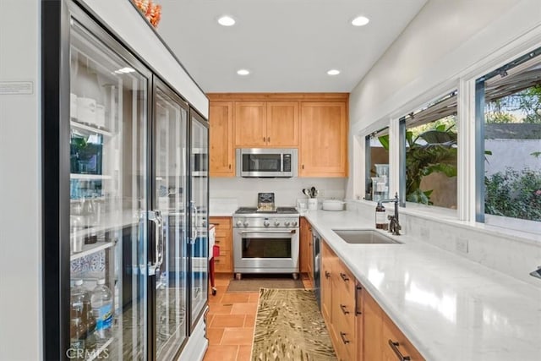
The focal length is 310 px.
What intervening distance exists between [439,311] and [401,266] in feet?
1.76

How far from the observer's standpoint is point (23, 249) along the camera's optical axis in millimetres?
750

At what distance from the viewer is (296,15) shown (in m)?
2.35

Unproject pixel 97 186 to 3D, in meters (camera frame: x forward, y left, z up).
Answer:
(1.31, 0.74, -0.03)

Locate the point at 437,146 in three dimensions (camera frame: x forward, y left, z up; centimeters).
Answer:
(235, -127, 26)

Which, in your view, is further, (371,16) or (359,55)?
(359,55)

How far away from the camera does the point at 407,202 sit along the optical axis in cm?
281

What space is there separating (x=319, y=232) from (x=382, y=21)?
69.5 inches

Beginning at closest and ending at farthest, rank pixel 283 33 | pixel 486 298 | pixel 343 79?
pixel 486 298, pixel 283 33, pixel 343 79

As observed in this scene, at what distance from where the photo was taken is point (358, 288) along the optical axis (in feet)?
4.96

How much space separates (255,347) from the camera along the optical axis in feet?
8.01

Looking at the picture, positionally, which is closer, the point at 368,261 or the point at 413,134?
the point at 368,261

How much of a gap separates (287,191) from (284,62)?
209 centimetres

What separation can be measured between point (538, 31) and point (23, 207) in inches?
73.8

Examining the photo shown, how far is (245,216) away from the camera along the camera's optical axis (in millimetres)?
4043

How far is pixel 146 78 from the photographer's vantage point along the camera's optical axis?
4.50ft

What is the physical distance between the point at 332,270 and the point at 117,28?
6.34 feet

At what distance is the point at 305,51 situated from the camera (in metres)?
3.01

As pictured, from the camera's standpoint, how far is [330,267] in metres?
2.33

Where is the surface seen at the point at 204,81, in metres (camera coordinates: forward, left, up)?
(3.95, 0.85, 1.27)

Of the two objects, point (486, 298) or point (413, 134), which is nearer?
point (486, 298)

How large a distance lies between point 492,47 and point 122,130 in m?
1.80

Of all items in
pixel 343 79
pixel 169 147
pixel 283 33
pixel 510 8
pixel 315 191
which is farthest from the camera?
pixel 315 191
